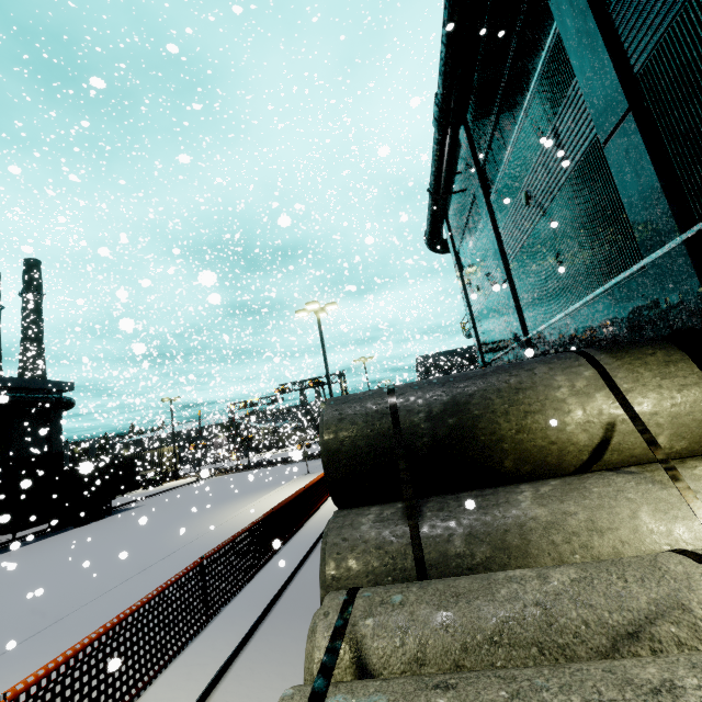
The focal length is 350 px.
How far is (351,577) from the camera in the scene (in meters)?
4.26

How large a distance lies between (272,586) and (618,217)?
10519 millimetres

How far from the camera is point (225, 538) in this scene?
39.5 ft

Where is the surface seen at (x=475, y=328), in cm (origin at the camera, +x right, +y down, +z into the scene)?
(761, -138, 2147)

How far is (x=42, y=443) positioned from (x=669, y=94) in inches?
1523

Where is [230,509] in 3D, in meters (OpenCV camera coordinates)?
(-6.37, 8.41, 18.62)

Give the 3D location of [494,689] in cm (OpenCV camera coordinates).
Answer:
(68, 162, 168)

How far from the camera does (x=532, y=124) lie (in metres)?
9.80

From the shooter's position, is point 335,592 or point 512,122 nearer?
point 335,592

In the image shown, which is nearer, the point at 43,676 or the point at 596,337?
the point at 43,676

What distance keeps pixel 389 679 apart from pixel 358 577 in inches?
98.2

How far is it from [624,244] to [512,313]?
271 inches

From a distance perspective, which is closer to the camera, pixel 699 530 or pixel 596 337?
pixel 699 530

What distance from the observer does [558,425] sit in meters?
5.02

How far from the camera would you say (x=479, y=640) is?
230 centimetres

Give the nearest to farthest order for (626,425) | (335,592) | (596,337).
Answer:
(335,592) → (626,425) → (596,337)

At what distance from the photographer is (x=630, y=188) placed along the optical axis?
252 inches

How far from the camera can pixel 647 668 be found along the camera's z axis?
1.65 metres

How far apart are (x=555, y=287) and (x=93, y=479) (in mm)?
28893

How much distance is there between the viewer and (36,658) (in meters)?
6.24

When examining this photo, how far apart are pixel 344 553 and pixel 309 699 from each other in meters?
2.79

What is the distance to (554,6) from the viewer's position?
7.45 m

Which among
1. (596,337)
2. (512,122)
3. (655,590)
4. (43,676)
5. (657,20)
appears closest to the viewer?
(655,590)
